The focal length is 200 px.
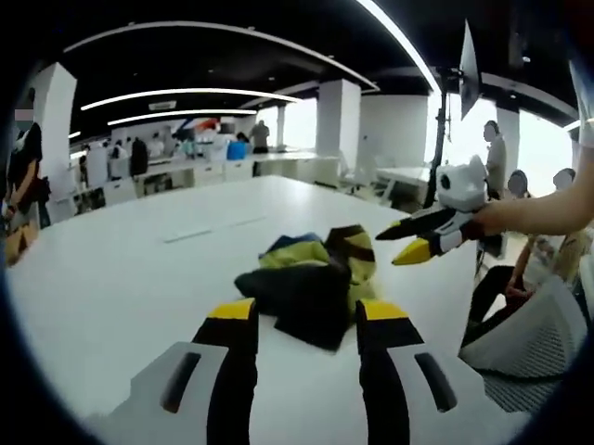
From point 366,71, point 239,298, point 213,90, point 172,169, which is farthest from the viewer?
point 213,90

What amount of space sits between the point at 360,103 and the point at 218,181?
4.43m

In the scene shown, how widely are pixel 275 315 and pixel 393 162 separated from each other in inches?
113.21

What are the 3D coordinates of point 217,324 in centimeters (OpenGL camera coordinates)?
(-4.2, -5.1, -7.8)

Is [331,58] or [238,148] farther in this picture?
[331,58]

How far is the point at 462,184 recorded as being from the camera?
198 millimetres

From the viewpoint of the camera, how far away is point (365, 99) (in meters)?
4.46

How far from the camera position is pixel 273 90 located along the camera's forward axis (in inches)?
190.32

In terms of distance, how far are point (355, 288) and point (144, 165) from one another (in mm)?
2344

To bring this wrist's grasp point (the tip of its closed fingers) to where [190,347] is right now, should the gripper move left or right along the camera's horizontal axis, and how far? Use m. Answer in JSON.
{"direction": "left", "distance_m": 0.043}

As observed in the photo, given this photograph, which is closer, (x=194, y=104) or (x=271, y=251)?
(x=271, y=251)

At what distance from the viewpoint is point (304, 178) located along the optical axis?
3.19m

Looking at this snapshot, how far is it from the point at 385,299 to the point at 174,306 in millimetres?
325

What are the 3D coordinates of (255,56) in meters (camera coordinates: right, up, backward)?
(-0.913, 3.005, -2.630)

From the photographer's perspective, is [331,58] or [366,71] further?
[366,71]

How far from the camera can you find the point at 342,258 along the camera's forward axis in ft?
0.88

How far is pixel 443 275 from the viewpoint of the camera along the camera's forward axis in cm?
31.9

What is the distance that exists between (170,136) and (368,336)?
6.46 metres

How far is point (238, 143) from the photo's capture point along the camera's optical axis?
7.832 ft

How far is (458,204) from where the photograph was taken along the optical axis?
0.695ft

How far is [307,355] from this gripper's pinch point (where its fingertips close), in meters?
0.12

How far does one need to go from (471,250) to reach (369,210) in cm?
38.3

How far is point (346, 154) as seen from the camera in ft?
14.15

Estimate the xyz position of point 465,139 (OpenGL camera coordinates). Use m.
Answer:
(3.274, 1.616, -2.775)

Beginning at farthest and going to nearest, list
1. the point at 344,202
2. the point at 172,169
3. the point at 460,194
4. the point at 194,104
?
the point at 194,104
the point at 172,169
the point at 344,202
the point at 460,194

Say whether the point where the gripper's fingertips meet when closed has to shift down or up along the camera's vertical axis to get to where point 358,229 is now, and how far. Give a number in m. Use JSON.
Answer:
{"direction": "up", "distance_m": 0.034}

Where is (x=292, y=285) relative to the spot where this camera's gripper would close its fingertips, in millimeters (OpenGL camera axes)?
(-13, -33, -113)
